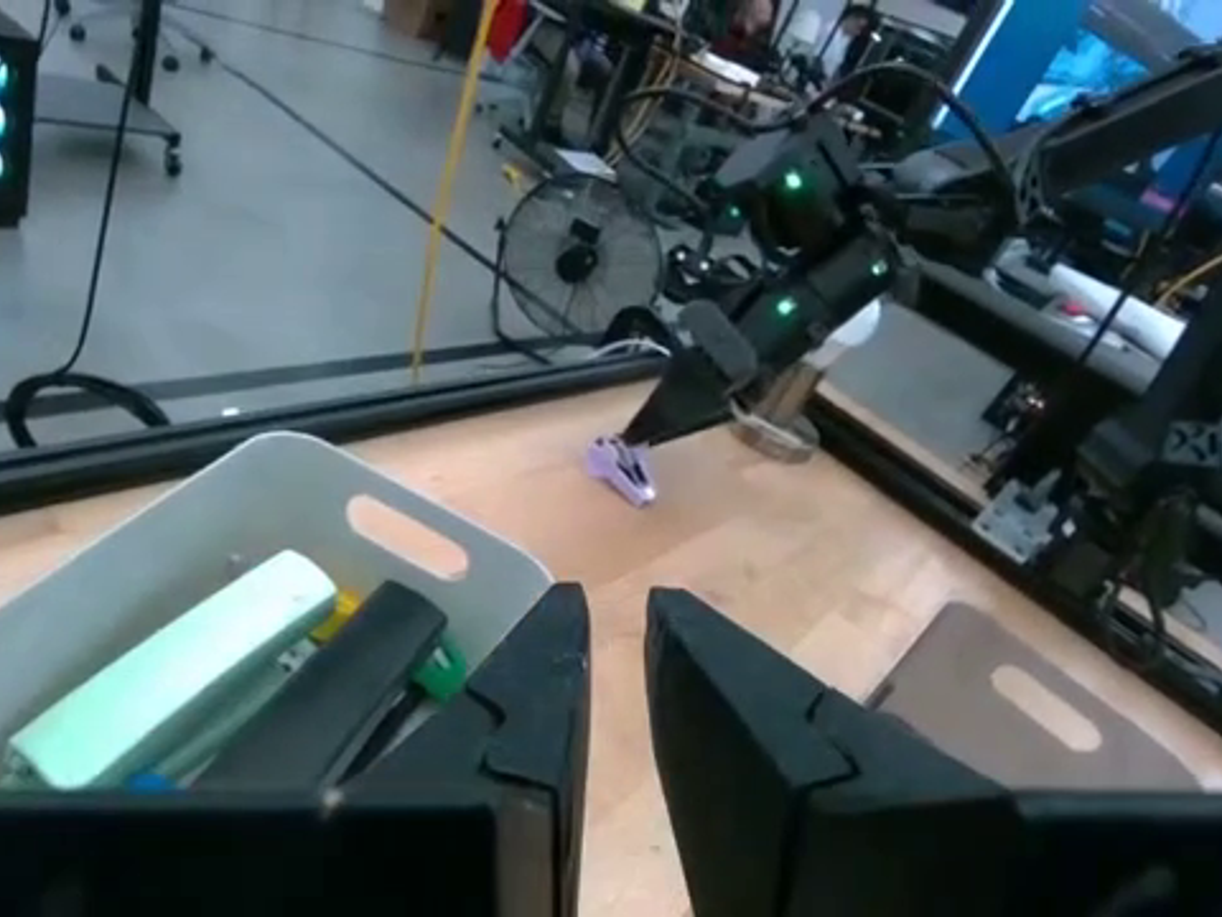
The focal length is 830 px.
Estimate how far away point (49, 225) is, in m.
2.40
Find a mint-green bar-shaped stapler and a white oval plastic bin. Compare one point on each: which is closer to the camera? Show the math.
Mint-green bar-shaped stapler: pixel (146, 701), depth ≈ 26.0 cm
White oval plastic bin: pixel (263, 500), depth ≈ 34.2 cm
Depths: 26.0 < 34.2
Answer: mint-green bar-shaped stapler
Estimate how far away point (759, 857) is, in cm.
6.6
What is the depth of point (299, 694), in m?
0.28
